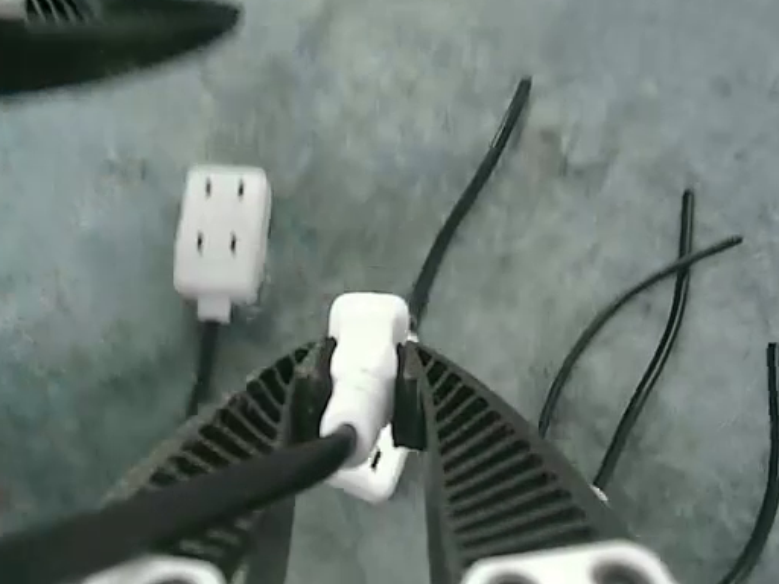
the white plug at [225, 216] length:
2 inches
